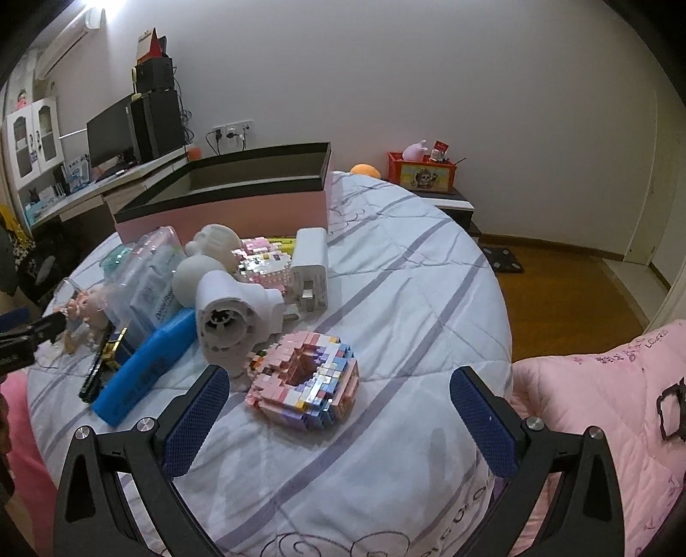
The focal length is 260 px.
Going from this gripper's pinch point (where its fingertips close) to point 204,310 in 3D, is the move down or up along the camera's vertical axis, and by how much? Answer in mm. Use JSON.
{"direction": "up", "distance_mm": 28}

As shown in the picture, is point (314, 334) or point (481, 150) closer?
point (314, 334)

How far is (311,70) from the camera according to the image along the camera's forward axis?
0.971 m

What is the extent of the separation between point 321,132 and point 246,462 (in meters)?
1.446

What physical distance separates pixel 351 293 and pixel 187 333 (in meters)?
0.119

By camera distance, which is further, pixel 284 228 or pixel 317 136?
pixel 317 136

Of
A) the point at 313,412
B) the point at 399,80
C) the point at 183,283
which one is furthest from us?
the point at 399,80

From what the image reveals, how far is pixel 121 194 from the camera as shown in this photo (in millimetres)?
848

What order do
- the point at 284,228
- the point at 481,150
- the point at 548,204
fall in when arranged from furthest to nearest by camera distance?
the point at 548,204, the point at 481,150, the point at 284,228

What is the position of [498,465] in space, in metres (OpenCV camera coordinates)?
(0.053, 0.056, 0.061)

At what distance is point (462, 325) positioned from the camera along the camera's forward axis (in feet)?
0.535

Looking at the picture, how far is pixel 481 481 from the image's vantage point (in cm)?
9.1

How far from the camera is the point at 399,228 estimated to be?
26.4cm

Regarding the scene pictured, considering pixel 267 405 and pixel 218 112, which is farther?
pixel 218 112

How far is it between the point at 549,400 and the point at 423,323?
286mm

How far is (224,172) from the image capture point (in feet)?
1.375

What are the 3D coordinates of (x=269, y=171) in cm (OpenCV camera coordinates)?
(-12.0, -21.6, 42.2)

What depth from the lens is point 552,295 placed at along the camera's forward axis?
1188 millimetres

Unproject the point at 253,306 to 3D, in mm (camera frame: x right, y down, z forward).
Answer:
(-46, 7, 138)

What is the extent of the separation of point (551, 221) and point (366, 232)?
2021 millimetres

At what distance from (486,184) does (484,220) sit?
0.815 feet

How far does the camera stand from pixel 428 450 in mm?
105

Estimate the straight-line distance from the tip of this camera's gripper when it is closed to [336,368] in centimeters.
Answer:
0.7

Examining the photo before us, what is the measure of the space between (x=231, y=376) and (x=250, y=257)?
8.9 cm

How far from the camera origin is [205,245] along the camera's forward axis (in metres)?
0.181

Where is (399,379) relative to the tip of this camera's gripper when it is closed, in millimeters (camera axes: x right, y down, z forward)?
(33, 10, 7)

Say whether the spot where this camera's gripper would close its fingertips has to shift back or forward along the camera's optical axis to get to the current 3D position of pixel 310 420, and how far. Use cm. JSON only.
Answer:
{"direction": "back", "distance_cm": 1.8}
